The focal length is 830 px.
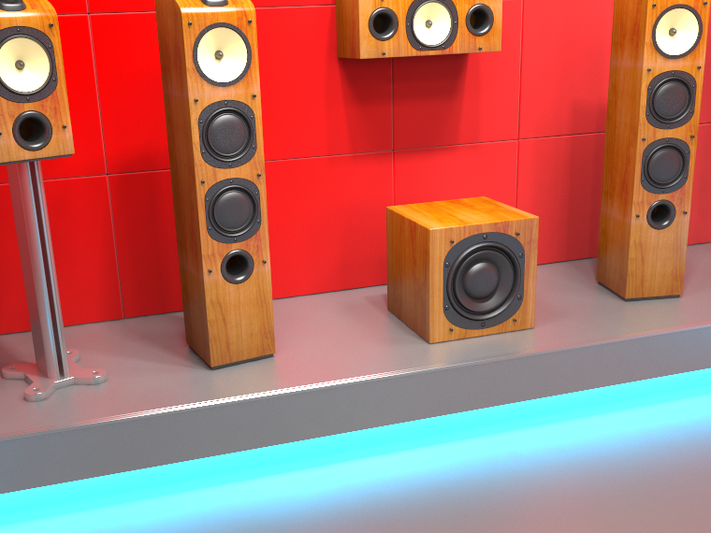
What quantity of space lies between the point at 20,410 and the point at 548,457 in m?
1.45

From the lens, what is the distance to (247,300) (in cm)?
237

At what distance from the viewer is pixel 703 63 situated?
2.67 meters

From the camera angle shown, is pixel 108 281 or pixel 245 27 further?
pixel 108 281

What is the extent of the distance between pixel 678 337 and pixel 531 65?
1119 millimetres

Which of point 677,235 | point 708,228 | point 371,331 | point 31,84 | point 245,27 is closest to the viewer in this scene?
point 31,84

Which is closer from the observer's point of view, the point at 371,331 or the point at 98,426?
the point at 98,426

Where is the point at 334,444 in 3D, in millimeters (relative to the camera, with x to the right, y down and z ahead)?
(-63, 528, 2447)

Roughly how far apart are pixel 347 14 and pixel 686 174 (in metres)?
1.22

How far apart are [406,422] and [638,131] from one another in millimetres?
1203

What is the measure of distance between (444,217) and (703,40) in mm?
979

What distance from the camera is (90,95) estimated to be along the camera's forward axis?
2.60m

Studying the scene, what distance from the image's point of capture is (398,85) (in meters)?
2.93

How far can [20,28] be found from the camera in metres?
1.99

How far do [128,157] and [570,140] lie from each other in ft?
5.41

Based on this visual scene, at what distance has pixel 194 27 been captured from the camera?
212cm

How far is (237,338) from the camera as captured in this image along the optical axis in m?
2.38

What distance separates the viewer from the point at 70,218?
267 cm

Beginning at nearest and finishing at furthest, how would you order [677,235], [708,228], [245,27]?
[245,27] < [677,235] < [708,228]

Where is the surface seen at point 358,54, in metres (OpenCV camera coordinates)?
(0.01, -0.67, 2.63)

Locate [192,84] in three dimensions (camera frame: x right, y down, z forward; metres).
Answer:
(-0.42, -0.47, 2.15)

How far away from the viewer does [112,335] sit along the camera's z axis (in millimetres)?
2667

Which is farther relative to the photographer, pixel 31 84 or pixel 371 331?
pixel 371 331
